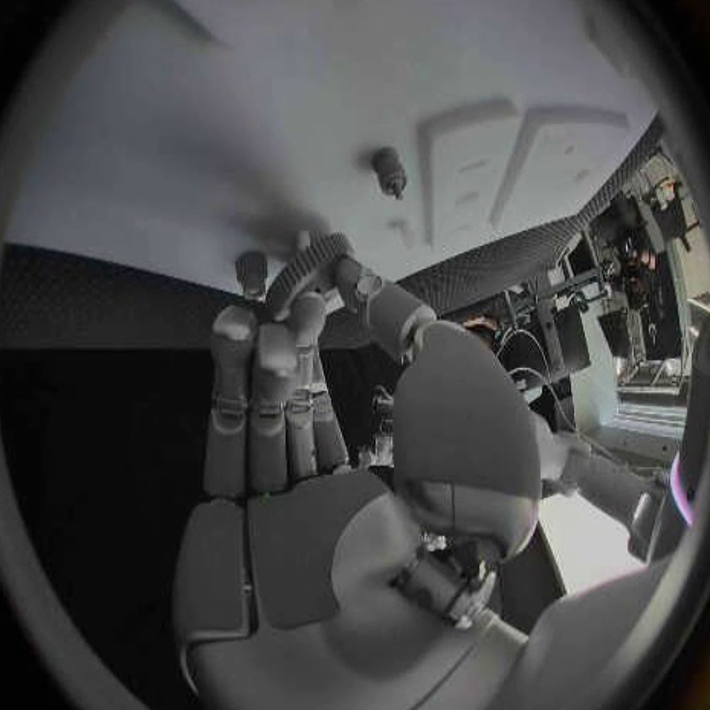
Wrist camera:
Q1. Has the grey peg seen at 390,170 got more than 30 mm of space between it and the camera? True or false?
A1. True

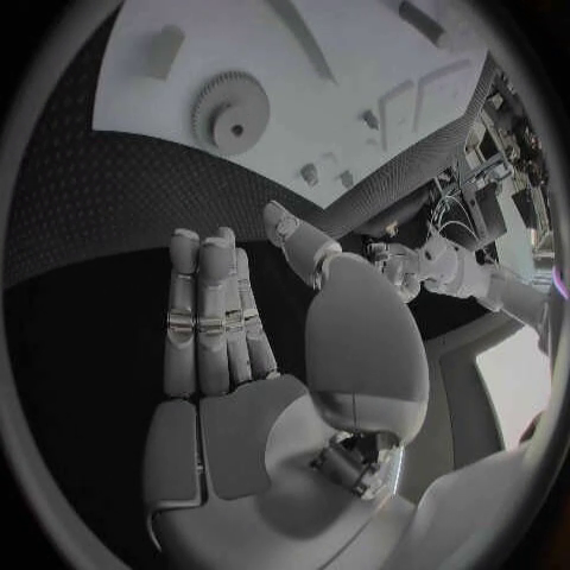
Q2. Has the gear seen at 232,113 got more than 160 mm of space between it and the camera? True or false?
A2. False

